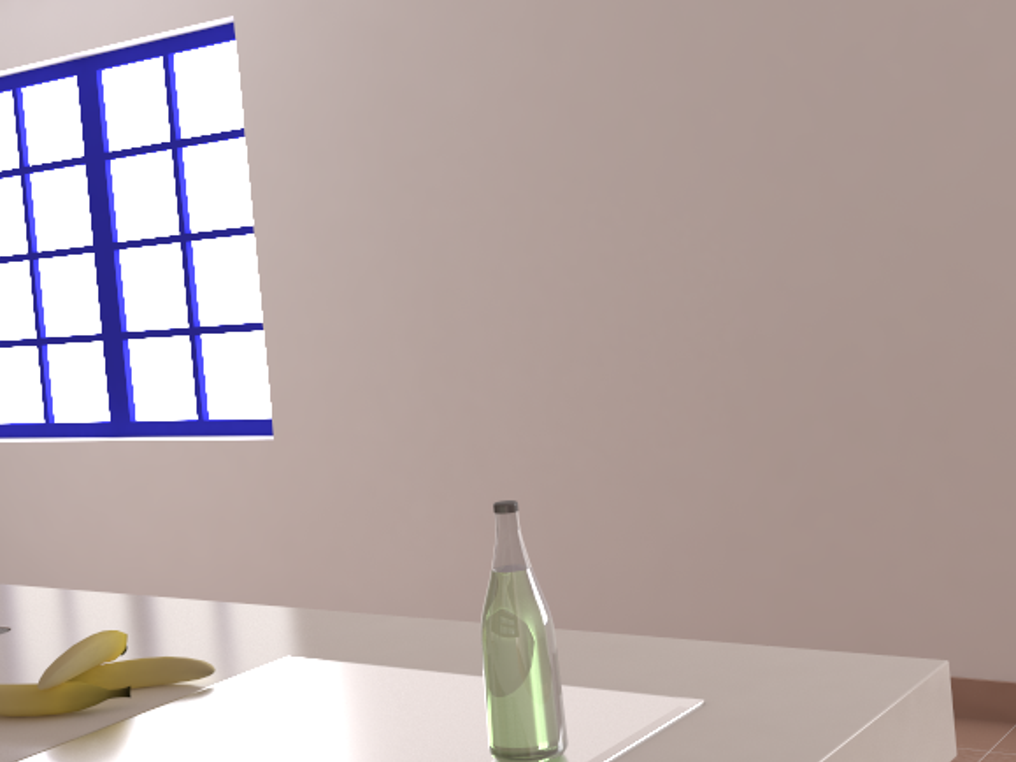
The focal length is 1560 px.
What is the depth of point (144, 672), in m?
1.774
